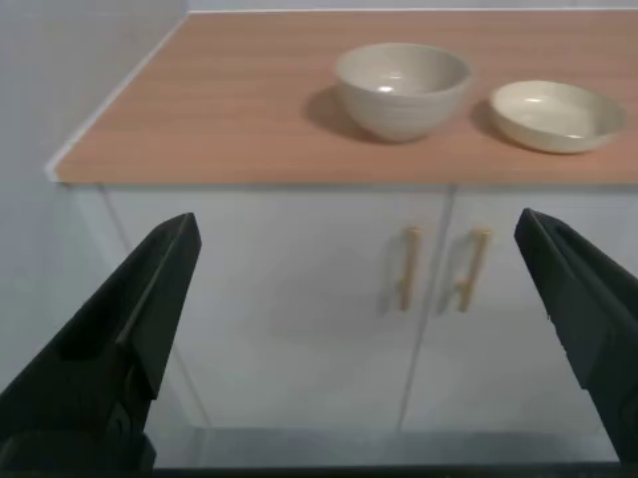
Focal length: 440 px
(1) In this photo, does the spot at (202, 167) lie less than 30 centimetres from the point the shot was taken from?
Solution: No
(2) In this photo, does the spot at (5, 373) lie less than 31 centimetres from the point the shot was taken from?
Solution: No
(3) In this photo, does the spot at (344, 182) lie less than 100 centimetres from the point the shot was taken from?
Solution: Yes
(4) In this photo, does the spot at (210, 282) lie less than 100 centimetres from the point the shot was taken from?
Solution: Yes
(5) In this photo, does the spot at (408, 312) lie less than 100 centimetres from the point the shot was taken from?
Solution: Yes
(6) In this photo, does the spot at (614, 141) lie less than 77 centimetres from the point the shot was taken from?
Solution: Yes
